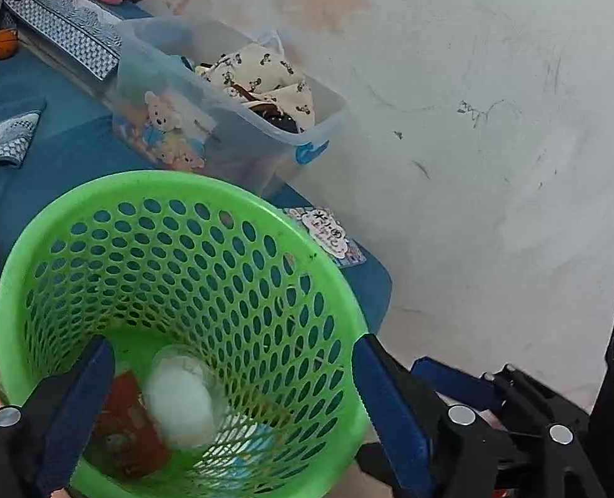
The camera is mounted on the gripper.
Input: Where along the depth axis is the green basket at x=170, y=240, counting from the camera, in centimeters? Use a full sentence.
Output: In this image, the depth of the green basket at x=170, y=240 is roughly 33.6 cm.
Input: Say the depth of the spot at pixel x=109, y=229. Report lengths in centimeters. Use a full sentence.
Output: The depth of the spot at pixel x=109, y=229 is 27.6 cm.
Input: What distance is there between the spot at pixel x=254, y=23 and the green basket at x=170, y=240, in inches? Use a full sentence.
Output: The estimated distance from the green basket at x=170, y=240 to the spot at pixel x=254, y=23 is 26.7 in.
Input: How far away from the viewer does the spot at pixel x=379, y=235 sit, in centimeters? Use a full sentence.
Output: In camera coordinates, the spot at pixel x=379, y=235 has a depth of 91.9 cm.
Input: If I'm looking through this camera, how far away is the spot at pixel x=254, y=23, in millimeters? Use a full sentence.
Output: Along the camera's viewing axis, the spot at pixel x=254, y=23 is 777 mm out.
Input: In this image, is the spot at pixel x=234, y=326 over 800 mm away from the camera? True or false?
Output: false
